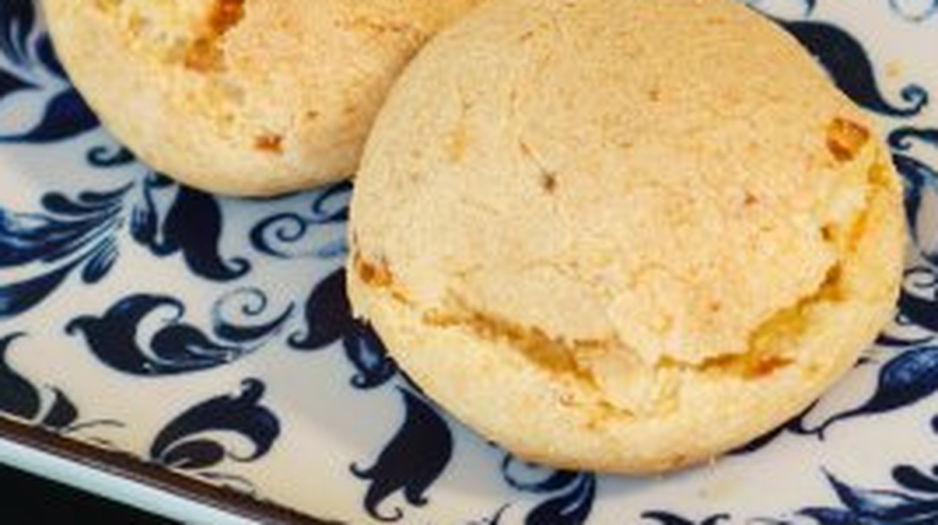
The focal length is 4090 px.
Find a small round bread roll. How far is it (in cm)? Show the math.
Location: (621, 222)
Edge pixels: (355, 201), (901, 250)
Size in the image = √((901 − 355)² + (250 − 201)²) = 548 px
True size ≈ 5.6 cm
Distance from the camera = focal length × true size / size in the image = 4090 × 5.6 / 548 = 41.8 cm
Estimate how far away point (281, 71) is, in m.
0.440
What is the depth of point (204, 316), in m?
0.434
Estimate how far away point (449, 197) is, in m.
0.420
